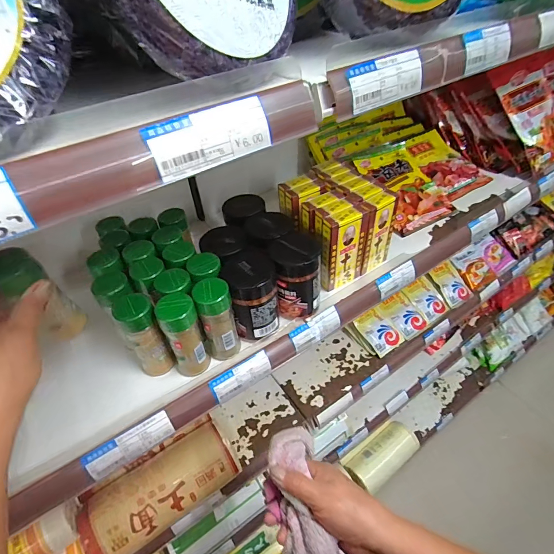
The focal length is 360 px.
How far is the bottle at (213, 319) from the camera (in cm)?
42.8
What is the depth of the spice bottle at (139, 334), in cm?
41.2
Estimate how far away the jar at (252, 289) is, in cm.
45.4
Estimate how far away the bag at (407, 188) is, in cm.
66.2
